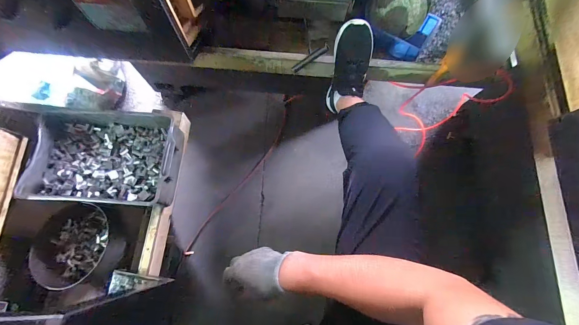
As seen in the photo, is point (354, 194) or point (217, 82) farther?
point (217, 82)

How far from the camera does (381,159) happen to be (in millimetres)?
445

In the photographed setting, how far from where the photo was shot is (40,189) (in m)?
0.684

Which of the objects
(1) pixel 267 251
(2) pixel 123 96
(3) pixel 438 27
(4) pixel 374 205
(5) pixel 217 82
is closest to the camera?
(4) pixel 374 205

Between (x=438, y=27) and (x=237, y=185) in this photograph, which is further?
(x=237, y=185)

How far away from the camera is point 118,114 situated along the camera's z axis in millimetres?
737

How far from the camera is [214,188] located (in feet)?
5.082

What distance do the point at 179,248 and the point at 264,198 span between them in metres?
0.507

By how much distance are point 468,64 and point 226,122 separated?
1171 mm

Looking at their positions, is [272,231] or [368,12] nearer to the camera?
[368,12]

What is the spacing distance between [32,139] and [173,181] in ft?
1.149

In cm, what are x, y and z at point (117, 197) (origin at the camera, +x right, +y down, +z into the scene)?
(-42.3, 8.6, 68.7)

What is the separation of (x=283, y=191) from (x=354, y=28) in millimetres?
954

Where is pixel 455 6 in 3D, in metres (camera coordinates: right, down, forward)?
(0.634, -0.598, 1.067)

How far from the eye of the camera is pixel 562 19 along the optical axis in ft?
2.387

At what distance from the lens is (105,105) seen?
5.203 feet

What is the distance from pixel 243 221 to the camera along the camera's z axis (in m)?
1.525

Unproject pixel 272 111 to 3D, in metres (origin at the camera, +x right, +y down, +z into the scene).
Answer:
(-0.092, -0.283, 1.546)

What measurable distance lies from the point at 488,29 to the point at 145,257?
4.394ft

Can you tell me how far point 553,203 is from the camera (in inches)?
29.96

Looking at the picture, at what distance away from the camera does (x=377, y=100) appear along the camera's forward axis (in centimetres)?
165.6

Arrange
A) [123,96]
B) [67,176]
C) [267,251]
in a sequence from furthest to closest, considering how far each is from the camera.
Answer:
[123,96]
[67,176]
[267,251]

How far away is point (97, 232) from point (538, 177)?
1.251 m
